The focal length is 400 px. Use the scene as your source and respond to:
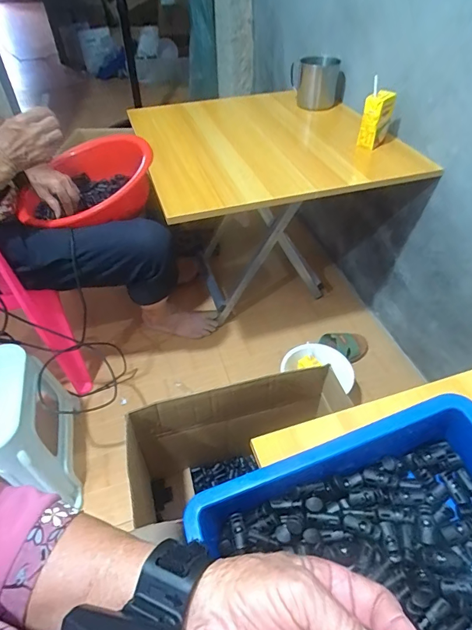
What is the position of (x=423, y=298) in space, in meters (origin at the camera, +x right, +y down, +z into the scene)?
(0.483, -0.043, 1.022)

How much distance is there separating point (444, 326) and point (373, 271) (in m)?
0.311

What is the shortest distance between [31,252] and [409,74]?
898 millimetres

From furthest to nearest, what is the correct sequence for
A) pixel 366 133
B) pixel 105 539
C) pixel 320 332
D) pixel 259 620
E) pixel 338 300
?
pixel 338 300, pixel 320 332, pixel 366 133, pixel 105 539, pixel 259 620

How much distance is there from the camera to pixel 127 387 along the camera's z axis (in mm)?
1084

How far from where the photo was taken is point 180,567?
0.791 ft

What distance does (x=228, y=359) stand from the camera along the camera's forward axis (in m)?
1.137

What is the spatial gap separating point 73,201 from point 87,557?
858mm

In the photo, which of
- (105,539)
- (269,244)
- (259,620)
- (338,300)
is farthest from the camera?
(338,300)

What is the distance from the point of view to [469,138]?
0.766 m

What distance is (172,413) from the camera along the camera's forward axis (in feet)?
2.302

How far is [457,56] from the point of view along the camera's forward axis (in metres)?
0.763

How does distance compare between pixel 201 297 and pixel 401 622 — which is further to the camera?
pixel 201 297

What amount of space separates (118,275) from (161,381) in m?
0.385

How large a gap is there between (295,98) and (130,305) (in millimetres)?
782

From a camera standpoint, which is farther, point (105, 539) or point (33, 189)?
point (33, 189)

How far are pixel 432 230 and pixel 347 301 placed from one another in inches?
16.54

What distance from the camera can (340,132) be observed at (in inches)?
45.15

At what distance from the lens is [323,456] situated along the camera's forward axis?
31.5 cm

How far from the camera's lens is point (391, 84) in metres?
0.944

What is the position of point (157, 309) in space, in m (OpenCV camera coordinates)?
(-0.228, -0.016, 1.143)

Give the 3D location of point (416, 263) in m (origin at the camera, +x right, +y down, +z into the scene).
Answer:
(0.464, -0.131, 1.019)

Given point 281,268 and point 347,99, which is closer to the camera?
point 347,99
